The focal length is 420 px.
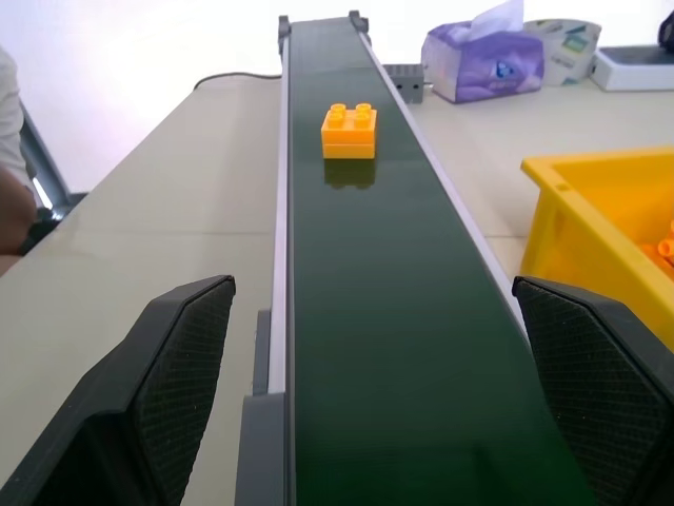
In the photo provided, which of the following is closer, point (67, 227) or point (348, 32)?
point (67, 227)

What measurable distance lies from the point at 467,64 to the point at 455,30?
5.4 cm

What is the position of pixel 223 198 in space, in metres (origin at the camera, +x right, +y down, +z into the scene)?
(-0.096, -0.048, 0.354)

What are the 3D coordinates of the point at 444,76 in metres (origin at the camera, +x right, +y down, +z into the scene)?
(0.128, -0.212, 0.491)

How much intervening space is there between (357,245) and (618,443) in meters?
0.125

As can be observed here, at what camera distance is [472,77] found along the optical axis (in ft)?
1.546

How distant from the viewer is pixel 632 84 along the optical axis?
487 mm

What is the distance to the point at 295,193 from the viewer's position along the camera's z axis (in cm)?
21.6

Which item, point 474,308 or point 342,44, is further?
point 342,44

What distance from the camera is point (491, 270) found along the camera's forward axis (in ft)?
0.534

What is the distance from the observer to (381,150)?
249 mm

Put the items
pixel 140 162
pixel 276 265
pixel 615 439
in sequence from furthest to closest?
pixel 140 162 → pixel 276 265 → pixel 615 439

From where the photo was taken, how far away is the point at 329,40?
486 millimetres

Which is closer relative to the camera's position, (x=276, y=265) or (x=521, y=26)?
(x=276, y=265)

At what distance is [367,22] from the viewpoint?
56.9cm

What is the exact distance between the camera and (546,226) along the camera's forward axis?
8.23 inches

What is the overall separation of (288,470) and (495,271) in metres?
0.106

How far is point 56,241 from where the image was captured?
32.7cm

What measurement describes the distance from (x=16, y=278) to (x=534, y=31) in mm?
602

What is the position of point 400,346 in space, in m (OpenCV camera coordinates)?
(0.021, 0.030, 0.137)

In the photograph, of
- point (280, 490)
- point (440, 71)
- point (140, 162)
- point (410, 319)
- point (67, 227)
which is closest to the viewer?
point (280, 490)

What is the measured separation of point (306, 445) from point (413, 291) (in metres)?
0.068

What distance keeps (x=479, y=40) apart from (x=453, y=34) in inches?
1.23
